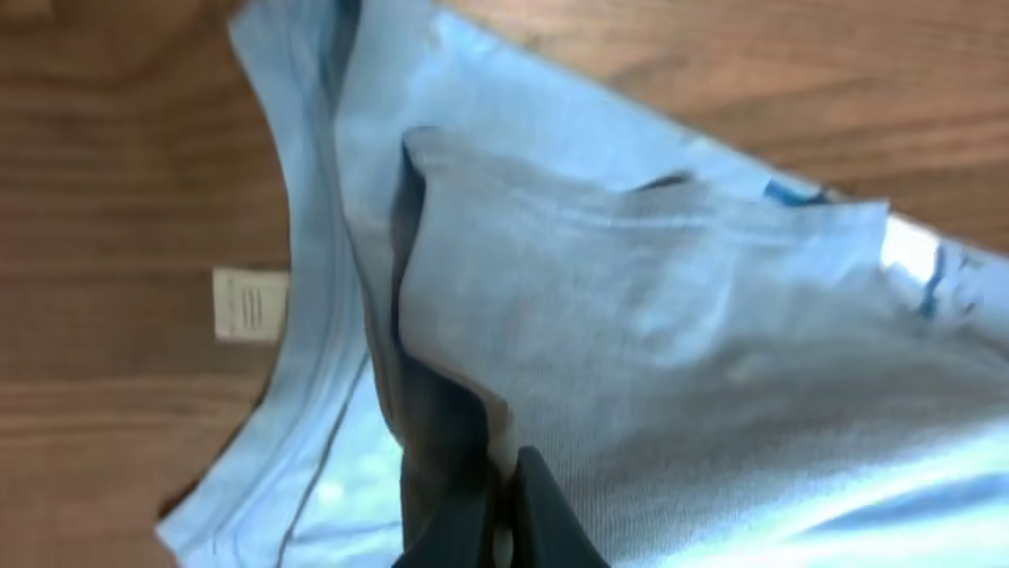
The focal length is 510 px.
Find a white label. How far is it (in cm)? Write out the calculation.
Position in the image: (249, 291)
Endpoints: (215, 305), (286, 305)
Apparent size = 286 - 215 = 71 px
Actual size ≈ 2.3 cm
Depth = focal length * actual size / apparent size = 510 * 2.3 / 71 = 16.5 cm
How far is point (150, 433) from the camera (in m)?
0.187
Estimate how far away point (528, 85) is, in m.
0.166
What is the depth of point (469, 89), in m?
0.163
